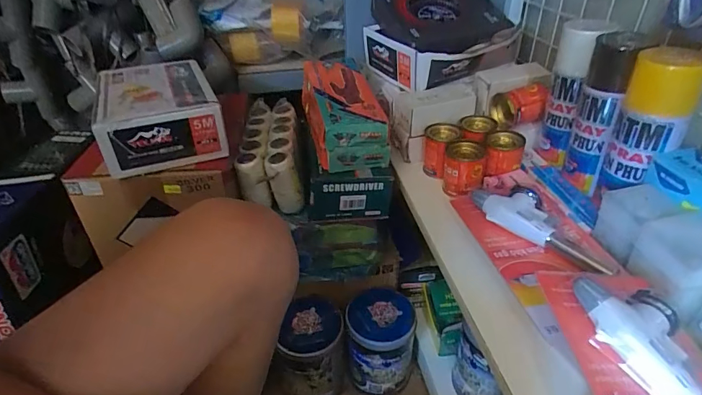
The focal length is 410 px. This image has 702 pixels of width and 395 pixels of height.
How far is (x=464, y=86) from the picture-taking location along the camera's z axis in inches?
26.80

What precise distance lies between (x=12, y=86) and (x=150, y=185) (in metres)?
0.520

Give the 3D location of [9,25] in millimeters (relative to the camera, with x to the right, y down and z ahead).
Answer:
(-618, -311, 748)

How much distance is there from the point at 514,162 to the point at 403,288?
30.4cm

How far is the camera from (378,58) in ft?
2.424

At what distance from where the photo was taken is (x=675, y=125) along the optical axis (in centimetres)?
42.5

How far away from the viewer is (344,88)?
2.335ft

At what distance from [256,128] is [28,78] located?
50.0 centimetres

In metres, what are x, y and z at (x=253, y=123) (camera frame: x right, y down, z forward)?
(-0.171, -0.129, 0.725)

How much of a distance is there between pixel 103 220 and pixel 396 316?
465mm

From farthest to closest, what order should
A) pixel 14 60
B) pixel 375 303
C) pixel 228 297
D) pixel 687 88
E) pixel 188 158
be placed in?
pixel 14 60 → pixel 375 303 → pixel 188 158 → pixel 687 88 → pixel 228 297

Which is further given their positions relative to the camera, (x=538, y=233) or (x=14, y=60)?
(x=14, y=60)

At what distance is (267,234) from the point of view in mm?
333

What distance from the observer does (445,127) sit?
2.093ft

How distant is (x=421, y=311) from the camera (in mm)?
807

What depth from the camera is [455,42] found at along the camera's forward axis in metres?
0.684

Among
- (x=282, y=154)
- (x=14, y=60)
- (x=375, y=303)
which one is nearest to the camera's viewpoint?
(x=282, y=154)

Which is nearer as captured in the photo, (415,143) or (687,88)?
(687,88)

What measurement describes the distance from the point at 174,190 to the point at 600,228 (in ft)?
1.727

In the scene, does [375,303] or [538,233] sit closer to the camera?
[538,233]

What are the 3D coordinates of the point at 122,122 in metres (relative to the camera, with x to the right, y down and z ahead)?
(-0.279, -0.091, 0.507)

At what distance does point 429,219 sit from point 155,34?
596 millimetres

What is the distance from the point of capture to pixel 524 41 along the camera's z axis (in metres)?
0.806
